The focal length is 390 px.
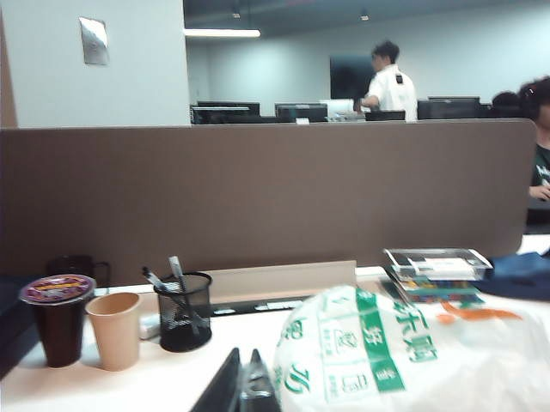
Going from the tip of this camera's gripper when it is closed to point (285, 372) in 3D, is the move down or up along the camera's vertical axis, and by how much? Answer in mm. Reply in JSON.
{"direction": "down", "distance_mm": 111}

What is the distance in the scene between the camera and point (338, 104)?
4390 mm

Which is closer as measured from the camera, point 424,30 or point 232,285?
point 232,285

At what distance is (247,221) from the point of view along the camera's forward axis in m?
0.813

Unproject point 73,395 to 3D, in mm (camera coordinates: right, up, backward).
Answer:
(-274, -248, -514)

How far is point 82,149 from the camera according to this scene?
0.742 metres

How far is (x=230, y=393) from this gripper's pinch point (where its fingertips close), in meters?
0.015

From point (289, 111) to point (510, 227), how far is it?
3608 millimetres

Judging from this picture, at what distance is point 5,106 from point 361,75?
10.853ft

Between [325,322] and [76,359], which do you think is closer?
[325,322]

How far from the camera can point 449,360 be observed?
0.314m

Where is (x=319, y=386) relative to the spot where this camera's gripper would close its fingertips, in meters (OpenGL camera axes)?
(0.041, -0.115, -0.237)

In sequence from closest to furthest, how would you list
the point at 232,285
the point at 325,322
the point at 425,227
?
1. the point at 325,322
2. the point at 232,285
3. the point at 425,227

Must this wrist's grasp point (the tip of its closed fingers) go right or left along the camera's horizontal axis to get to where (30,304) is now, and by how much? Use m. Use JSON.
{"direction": "left", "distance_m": 0.334}

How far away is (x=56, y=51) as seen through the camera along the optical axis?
1.959 meters

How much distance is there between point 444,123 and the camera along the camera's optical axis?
82.9cm

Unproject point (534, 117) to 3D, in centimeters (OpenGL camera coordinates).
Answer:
(124.6, 44.4, -193.3)

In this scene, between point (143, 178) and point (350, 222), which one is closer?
point (143, 178)

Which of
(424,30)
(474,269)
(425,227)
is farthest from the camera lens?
(424,30)

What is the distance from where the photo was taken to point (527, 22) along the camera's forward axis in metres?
4.737

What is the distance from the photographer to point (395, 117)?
2.951 metres

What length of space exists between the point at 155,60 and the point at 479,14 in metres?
4.408

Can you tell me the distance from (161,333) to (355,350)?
0.392m

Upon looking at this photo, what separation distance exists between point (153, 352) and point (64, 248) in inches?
12.60

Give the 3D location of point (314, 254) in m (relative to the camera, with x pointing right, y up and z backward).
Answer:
(0.071, -0.104, -0.850)

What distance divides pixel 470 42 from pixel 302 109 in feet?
8.190

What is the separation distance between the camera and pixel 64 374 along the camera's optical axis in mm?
559
